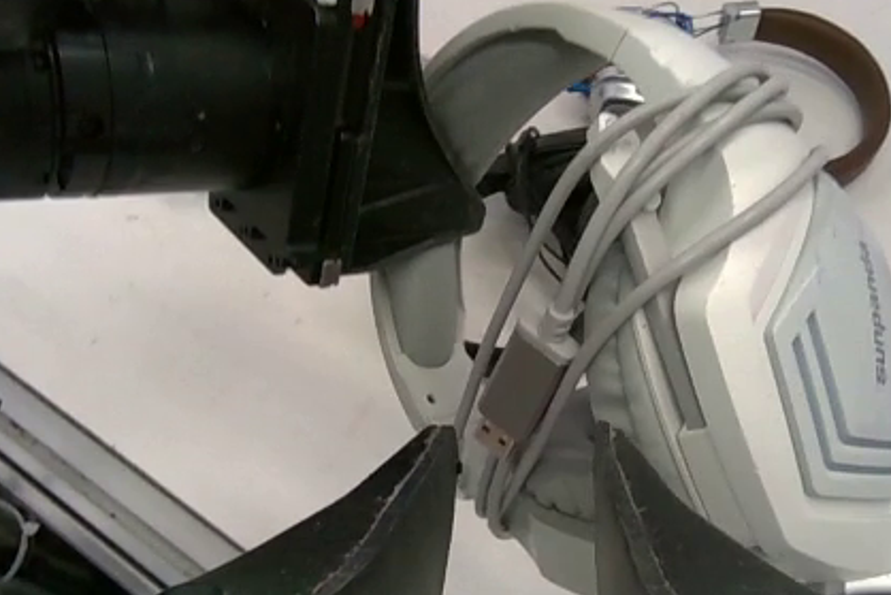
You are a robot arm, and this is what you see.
Query: How far does the hand need to go straight ahead to be even with the headphones located at x=742, y=344 (mm)? Roughly is fine. Tell me briefly.
Result: Roughly 36 millimeters.
Query: For this image, determine the depth of the ear cup located at x=621, y=391. (Unit: mm) Roughly is fine. Tell me briefly.
Result: The depth is 200 millimeters.
Query: Where's the ear cup located at x=621, y=391 relative to the claw, left or right? Tell me briefly.
Result: right
Query: Left or right of the claw is the headphones located at x=742, y=344? Tell me briefly.
Result: Right.
